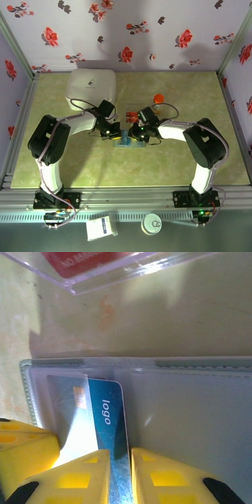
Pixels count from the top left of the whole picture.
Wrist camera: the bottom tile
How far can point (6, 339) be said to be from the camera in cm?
15.1

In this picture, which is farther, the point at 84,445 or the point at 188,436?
the point at 84,445

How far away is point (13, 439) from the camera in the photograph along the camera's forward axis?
4.09 inches

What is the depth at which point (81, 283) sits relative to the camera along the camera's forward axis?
95mm

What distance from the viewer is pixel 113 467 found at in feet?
0.342

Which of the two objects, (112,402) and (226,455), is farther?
(112,402)

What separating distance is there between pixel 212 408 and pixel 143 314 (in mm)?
44

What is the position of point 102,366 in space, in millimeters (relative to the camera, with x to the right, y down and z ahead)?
(-12, -6, 100)

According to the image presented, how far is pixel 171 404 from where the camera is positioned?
8.3cm

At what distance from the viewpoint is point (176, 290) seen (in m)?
0.071

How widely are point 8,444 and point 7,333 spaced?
89 mm

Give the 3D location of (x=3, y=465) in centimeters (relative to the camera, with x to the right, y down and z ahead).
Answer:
(-5.6, 4.0, 8.9)

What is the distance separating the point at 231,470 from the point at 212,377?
0.035 metres

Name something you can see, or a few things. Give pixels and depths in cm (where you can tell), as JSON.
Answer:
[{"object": "red card", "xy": [89, 259], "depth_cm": 7.4}, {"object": "clear tray", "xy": [120, 275]}, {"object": "card holder", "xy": [199, 410], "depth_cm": 7.7}, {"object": "blue credit card", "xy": [107, 415], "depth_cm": 9.9}]

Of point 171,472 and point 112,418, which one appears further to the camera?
point 112,418

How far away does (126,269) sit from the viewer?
0.080m

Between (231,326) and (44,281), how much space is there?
0.096 meters

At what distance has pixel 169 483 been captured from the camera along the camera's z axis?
0.238 feet
